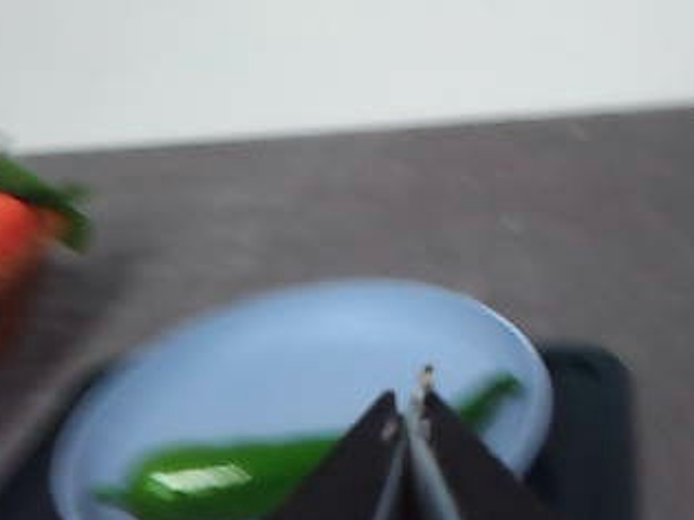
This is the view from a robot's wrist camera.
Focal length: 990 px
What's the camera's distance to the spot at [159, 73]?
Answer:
About 820 mm from the camera.
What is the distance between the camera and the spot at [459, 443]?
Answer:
It's about 113 mm away.
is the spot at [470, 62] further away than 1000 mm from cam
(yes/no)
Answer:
No.
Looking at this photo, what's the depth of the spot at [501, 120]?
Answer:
The depth is 777 mm.
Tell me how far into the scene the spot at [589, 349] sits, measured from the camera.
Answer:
Around 459 mm.
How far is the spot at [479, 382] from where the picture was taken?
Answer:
Its depth is about 428 mm.
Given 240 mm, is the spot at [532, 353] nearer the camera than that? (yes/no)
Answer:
No.
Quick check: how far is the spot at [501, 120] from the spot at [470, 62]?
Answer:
Straight line: 52 mm.
